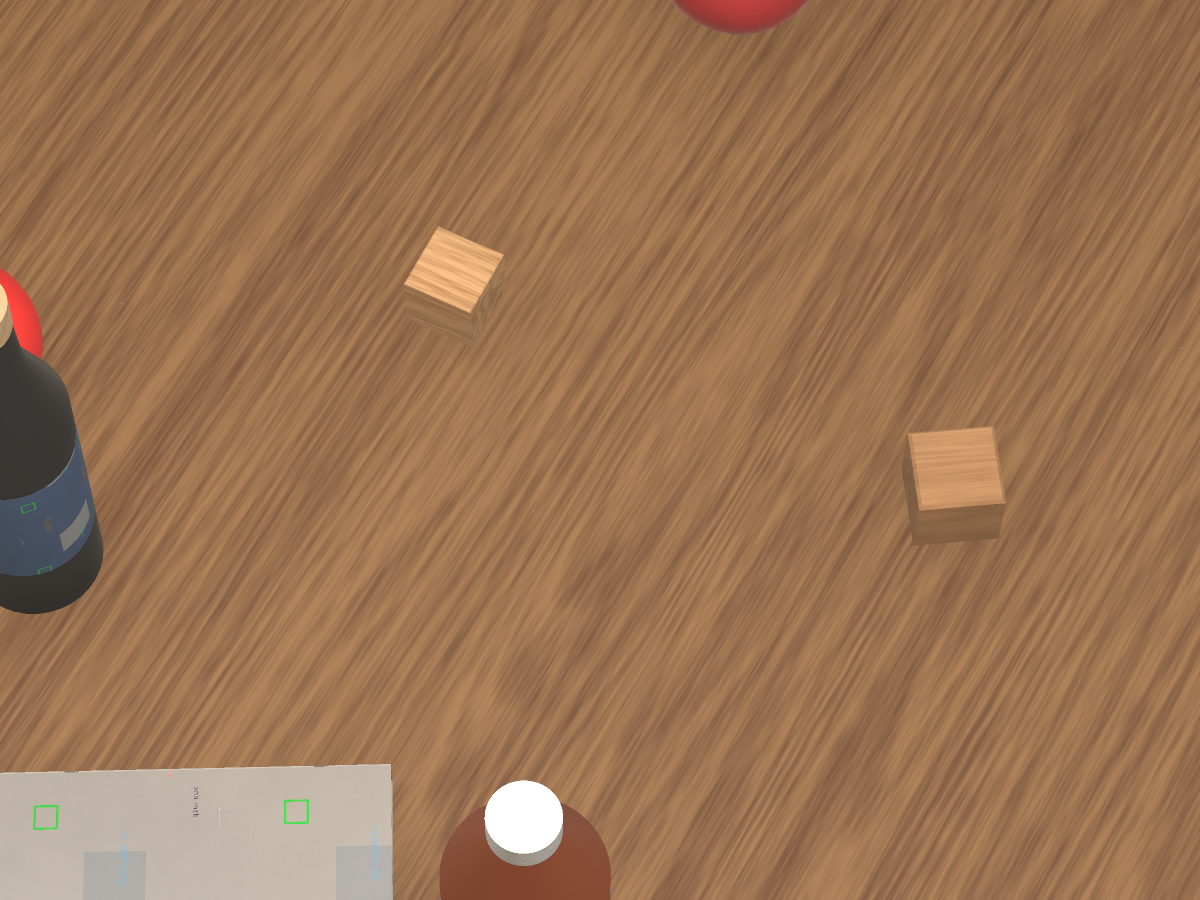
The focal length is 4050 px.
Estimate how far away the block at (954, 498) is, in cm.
188.0
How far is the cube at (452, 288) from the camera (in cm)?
189.8
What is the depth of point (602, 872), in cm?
159.9
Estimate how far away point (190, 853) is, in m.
1.743
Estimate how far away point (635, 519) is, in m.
1.835
